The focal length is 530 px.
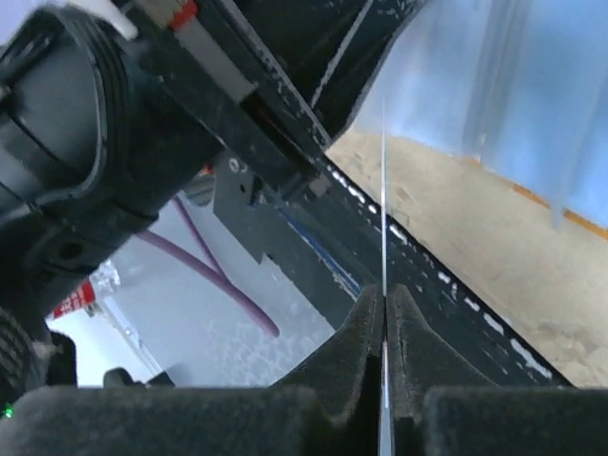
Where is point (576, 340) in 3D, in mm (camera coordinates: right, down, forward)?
(125, 52, 223)

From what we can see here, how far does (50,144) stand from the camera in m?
0.15

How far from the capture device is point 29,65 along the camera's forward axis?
14.8 cm

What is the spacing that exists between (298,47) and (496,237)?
130mm

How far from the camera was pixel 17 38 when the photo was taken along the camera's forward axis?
15.0 cm

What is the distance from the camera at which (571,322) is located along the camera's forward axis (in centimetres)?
22.2

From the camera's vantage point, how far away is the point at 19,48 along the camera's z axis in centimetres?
15.0

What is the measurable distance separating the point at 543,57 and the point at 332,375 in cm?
15.3

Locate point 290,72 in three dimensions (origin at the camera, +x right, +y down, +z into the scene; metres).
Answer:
(-0.004, -0.050, 0.175)

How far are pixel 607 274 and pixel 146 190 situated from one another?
0.579ft

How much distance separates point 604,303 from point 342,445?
0.665 feet

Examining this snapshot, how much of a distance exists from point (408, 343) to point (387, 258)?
8.23 inches

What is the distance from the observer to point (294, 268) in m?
0.38

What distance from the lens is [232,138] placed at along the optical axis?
5.91 inches

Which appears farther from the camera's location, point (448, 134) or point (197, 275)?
point (197, 275)

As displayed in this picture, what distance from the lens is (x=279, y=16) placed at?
6.30 inches

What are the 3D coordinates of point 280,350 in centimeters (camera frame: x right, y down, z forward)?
(-1.8, 10.3, 44.8)

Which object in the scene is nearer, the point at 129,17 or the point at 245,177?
the point at 129,17

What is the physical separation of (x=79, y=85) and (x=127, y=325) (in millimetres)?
718

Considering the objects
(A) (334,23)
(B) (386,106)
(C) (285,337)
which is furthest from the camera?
(C) (285,337)

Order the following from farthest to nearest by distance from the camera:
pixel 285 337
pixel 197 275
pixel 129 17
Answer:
1. pixel 197 275
2. pixel 285 337
3. pixel 129 17

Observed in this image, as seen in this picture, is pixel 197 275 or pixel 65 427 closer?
pixel 65 427

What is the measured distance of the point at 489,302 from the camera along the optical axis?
0.841 ft
